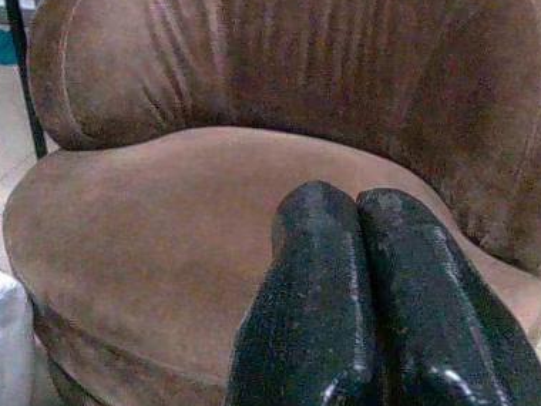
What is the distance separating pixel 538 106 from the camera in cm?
64.7

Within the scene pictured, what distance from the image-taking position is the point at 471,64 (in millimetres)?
759

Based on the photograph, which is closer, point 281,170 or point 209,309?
point 209,309

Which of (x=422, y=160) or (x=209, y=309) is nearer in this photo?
(x=209, y=309)

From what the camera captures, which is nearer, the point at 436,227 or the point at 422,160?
the point at 436,227

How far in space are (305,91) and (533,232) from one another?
16.96 inches

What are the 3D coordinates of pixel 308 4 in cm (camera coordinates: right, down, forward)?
(6.2, -31.9, 91.1)

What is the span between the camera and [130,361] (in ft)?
2.111

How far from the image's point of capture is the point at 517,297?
680 millimetres

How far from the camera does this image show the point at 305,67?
0.931 m

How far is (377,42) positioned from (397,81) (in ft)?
0.231

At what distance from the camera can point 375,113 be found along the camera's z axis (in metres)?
0.907

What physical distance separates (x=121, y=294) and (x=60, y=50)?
15.96 inches

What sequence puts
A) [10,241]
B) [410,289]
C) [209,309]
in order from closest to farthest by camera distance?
[410,289] → [209,309] → [10,241]

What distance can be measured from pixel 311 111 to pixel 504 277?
1.363 ft

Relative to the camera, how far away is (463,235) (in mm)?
758

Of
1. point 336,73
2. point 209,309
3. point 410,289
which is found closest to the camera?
point 410,289

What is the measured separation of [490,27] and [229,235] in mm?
444

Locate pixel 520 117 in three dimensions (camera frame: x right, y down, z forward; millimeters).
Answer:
(296, -100, 657)

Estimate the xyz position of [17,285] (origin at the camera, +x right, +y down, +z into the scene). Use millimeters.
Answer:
(-283, 92, 681)

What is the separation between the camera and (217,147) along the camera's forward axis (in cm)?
90.7

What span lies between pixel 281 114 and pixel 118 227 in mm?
370

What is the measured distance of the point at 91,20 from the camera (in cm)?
86.2
